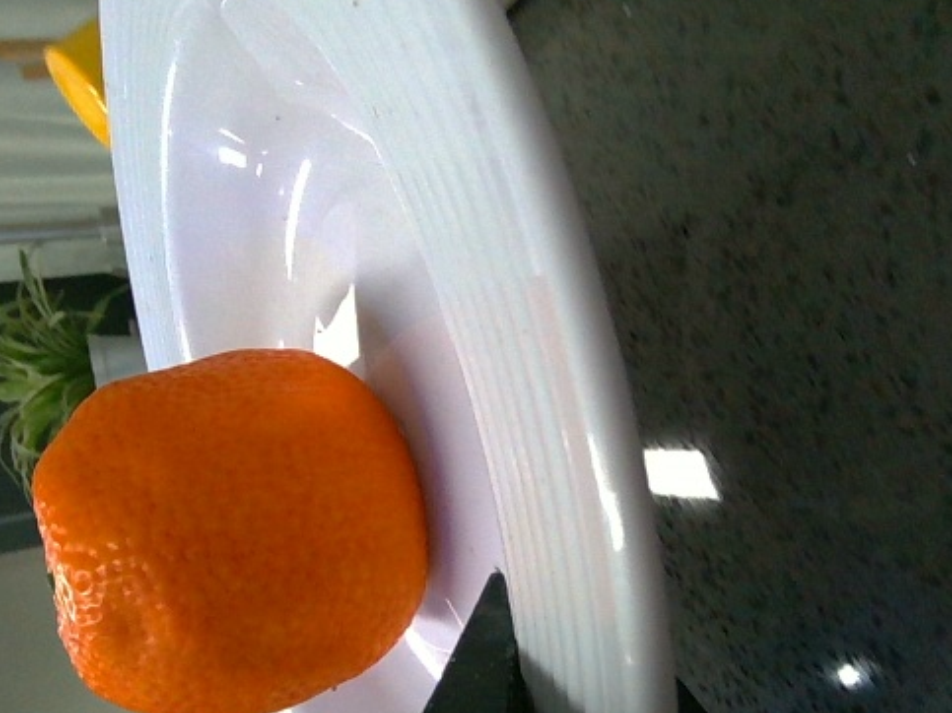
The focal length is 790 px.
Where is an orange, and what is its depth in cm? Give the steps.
Pixel: (227, 501)
Opposite edges: (56, 581), (418, 491)
Size in the image = sqrt((418 - 56)^2 + (581 - 491)^2) = 373 px
Actual size ≈ 6.4 cm
Depth = focal length * actual size / size in the image = 790 * 6.4 / 373 = 13.6 cm
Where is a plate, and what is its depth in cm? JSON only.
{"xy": [345, 190], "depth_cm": 15.5}
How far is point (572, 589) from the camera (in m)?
0.069
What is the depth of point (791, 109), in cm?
14.7
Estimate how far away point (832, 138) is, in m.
0.140
